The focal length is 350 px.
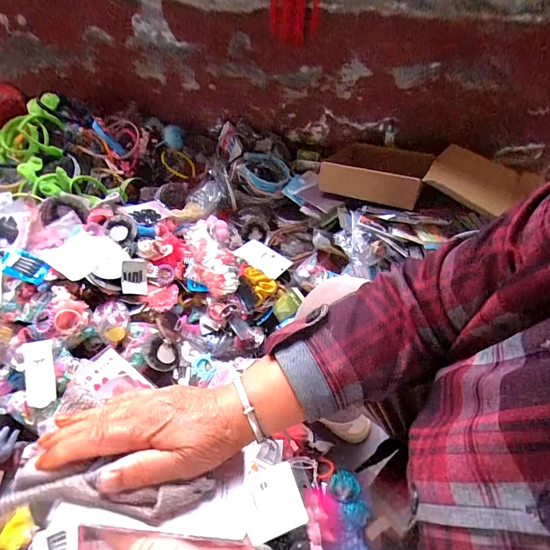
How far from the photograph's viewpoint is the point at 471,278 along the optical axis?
269 mm

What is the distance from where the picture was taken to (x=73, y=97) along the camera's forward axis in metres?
1.468

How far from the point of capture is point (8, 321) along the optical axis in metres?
0.753

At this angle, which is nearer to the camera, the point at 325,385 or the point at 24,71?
the point at 325,385

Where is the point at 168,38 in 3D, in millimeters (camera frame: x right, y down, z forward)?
(-376, -840, 1227)

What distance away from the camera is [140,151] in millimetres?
1205

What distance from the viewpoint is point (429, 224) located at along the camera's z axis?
0.915 metres

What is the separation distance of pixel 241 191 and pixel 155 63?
0.670m

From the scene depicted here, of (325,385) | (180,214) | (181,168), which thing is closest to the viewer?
(325,385)

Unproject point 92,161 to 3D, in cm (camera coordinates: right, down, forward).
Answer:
(-59.9, -37.3, 113.3)

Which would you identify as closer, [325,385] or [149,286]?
[325,385]

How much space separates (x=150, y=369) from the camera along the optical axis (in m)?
0.801

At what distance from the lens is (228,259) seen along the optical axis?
3.070 ft

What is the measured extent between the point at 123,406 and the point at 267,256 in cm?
71.1

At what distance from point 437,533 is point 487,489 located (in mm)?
48

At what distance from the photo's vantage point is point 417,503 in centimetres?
23.3

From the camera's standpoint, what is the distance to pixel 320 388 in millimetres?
295

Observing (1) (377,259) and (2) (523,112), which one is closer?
(1) (377,259)

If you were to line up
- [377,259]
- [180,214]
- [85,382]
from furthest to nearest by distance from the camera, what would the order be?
[180,214] > [377,259] > [85,382]

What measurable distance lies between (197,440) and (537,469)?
208 mm

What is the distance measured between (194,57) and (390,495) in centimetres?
139.8

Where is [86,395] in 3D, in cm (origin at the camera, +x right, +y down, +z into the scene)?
(-16.6, 10.6, 30.4)

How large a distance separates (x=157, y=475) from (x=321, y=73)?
123.1 centimetres
